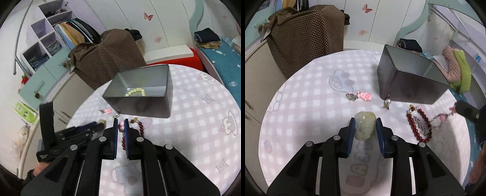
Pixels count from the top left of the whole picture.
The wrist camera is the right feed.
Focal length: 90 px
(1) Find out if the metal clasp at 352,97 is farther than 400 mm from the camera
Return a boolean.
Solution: false
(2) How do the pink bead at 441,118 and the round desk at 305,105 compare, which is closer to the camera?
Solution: the round desk
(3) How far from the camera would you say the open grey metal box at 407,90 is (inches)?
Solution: 5.6 in
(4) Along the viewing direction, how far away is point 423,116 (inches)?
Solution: 6.1 in
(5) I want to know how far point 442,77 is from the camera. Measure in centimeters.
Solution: 15.3 cm
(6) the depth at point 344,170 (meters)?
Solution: 0.087 m
